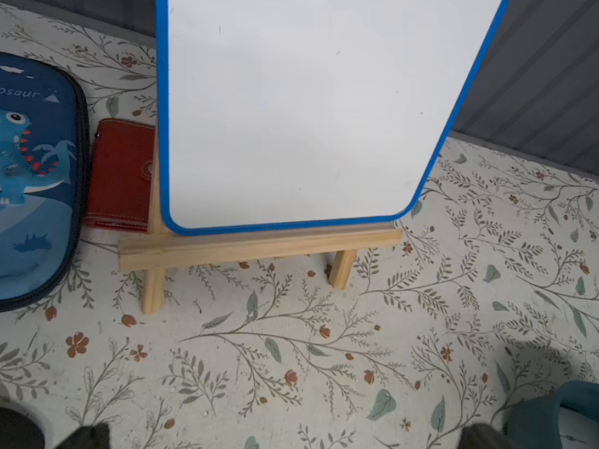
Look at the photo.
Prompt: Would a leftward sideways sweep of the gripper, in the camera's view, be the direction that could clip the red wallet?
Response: Yes.

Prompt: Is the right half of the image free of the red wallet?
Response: Yes.

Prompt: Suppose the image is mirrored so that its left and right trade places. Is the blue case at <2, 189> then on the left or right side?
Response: Right.

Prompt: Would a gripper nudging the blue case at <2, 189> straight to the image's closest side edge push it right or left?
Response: Left.

